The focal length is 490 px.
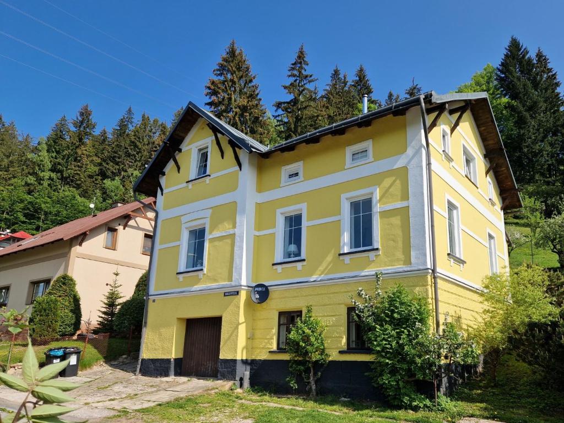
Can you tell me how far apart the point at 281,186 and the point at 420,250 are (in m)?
5.61

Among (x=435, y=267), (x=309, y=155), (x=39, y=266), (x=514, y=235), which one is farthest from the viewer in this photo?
(x=514, y=235)

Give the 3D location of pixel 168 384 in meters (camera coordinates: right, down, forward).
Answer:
(-3.52, 5.37, 15.09)

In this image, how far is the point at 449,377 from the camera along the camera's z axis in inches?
489

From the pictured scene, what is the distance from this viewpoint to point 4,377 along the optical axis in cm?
160

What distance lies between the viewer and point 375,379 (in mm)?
12016

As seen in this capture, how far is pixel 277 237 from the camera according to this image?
16.0 m

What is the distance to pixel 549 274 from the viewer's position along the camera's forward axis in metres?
15.3

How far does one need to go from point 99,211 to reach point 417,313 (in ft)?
137

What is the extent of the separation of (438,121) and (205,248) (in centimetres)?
875

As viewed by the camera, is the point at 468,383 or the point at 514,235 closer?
the point at 468,383

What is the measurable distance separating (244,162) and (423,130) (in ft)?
20.5

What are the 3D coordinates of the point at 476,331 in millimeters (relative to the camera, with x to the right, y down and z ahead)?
(5320, 3298, 13352)

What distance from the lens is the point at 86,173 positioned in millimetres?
53250

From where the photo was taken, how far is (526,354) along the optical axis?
11.2 metres

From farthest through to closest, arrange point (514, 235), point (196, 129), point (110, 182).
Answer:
point (110, 182)
point (514, 235)
point (196, 129)

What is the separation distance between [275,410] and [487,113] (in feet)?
41.3

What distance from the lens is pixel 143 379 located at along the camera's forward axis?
16.2 m

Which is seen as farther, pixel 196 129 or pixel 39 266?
pixel 39 266

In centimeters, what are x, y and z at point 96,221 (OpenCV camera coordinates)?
(-1004, 52, 2631)

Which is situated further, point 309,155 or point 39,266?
point 39,266

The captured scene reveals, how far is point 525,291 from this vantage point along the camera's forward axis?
43.4ft

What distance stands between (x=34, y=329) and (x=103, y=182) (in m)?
36.1
